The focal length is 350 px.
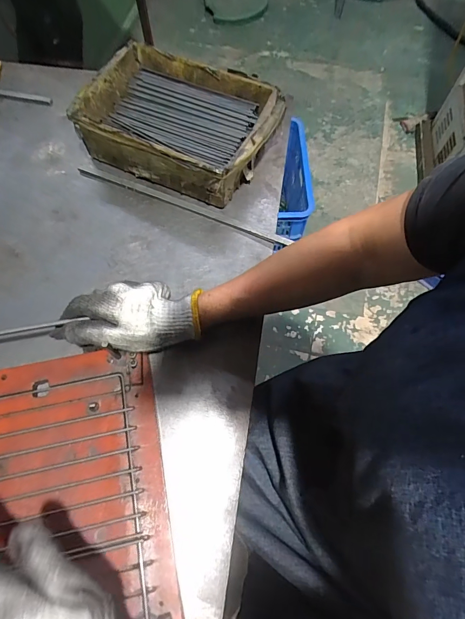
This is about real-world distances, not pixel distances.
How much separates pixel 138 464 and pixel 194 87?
1.684 ft

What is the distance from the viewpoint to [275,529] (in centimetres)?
48.0

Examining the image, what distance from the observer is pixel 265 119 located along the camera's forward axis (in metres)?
0.463

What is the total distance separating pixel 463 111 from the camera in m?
1.266

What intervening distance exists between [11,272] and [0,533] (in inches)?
11.52

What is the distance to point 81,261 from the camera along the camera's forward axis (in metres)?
0.458

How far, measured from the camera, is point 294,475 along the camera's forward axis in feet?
1.468

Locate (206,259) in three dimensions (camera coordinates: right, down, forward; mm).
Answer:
(-34, -66, 465)

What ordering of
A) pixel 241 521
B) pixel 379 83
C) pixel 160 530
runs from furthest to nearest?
pixel 379 83
pixel 241 521
pixel 160 530

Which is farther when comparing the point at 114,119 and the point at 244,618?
the point at 244,618

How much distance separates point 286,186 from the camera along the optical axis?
1.305 meters

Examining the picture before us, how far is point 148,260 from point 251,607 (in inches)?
23.79

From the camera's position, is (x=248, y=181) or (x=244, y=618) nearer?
(x=248, y=181)

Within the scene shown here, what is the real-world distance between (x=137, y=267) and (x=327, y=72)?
1.711 metres

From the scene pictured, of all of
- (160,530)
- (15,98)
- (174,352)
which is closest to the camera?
(160,530)

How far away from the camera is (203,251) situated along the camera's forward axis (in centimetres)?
46.9

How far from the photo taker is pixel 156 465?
0.359 metres

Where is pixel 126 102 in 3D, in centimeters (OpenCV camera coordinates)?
(-15.7, -30.6, 52.5)

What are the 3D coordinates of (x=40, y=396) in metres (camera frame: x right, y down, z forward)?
(-0.207, 0.094, 0.382)

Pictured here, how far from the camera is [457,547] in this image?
18.7cm

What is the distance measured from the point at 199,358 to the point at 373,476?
0.723 feet

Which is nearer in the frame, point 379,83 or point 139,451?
point 139,451

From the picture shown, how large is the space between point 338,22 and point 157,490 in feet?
6.988
